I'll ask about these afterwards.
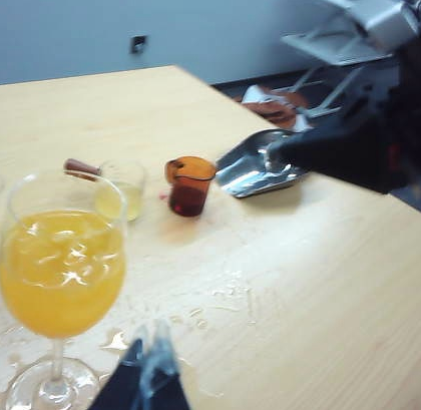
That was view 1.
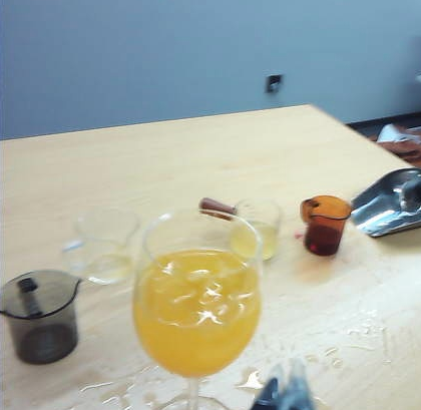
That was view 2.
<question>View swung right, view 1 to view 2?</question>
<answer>No</answer>
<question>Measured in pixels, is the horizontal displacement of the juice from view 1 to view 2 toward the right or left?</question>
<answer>Right</answer>
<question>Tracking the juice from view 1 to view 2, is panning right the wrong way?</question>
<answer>No</answer>
